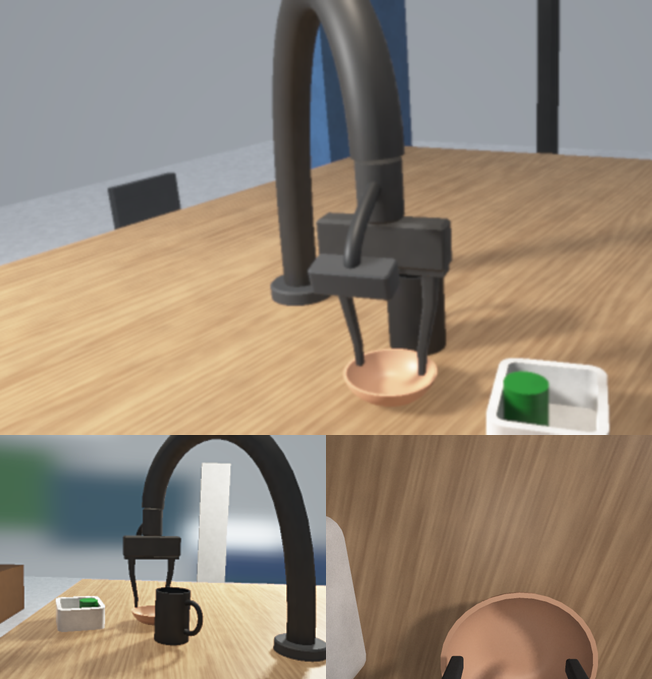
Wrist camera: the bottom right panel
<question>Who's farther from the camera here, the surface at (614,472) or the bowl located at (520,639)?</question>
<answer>The bowl located at (520,639)</answer>
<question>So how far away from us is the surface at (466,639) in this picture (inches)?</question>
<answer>6.4 in</answer>
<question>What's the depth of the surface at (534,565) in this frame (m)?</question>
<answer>0.158 m</answer>
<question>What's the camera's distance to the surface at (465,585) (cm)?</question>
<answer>16.4 cm</answer>
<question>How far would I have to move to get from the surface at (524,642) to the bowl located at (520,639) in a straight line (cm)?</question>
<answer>0.4 cm</answer>
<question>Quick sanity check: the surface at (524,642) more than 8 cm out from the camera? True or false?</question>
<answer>True</answer>
